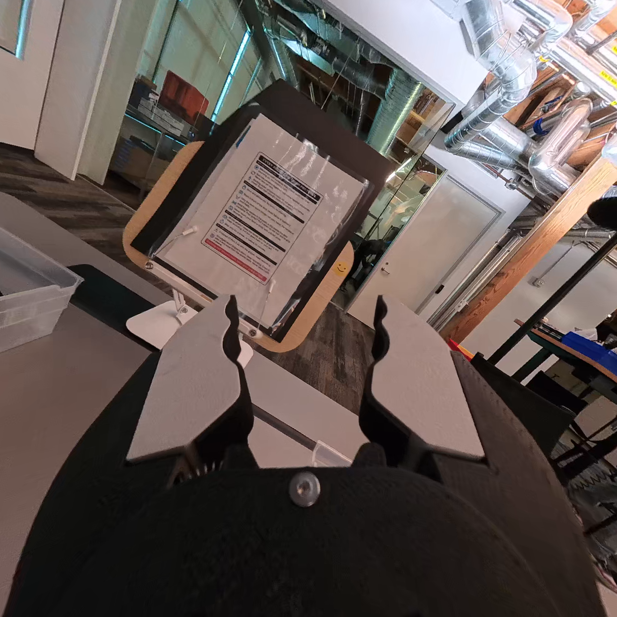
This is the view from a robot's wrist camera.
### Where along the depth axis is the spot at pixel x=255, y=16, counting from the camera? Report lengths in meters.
4.0 m.

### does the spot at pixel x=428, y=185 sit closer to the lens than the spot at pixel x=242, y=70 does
Yes.

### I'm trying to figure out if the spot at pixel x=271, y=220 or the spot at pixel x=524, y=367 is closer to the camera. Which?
The spot at pixel x=271, y=220.

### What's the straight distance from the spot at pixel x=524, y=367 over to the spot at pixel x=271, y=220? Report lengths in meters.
2.4 m.

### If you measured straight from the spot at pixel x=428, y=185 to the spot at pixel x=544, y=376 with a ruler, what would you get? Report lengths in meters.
2.7 m.

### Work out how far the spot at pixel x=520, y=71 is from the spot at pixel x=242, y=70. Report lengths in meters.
4.7 m.

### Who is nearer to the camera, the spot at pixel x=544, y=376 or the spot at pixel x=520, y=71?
The spot at pixel x=520, y=71.

